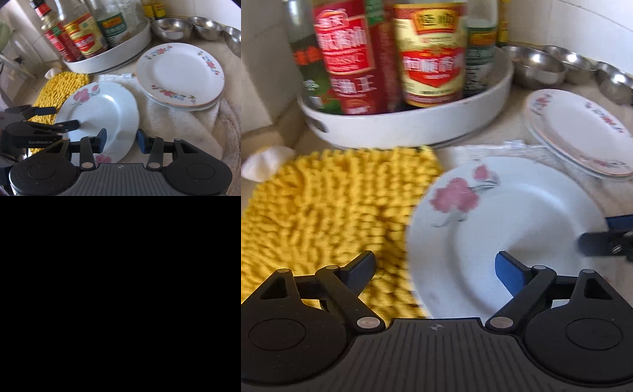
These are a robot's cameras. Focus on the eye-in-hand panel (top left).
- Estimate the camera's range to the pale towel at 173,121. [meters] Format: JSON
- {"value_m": 0.149}
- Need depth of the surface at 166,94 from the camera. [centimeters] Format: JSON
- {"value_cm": 16.6}
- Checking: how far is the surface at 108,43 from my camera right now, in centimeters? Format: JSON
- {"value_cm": 25.8}
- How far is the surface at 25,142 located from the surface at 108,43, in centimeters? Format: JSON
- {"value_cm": 26.2}
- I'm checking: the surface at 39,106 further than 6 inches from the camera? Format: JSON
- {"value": true}
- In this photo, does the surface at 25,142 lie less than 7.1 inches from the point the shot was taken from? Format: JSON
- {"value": true}
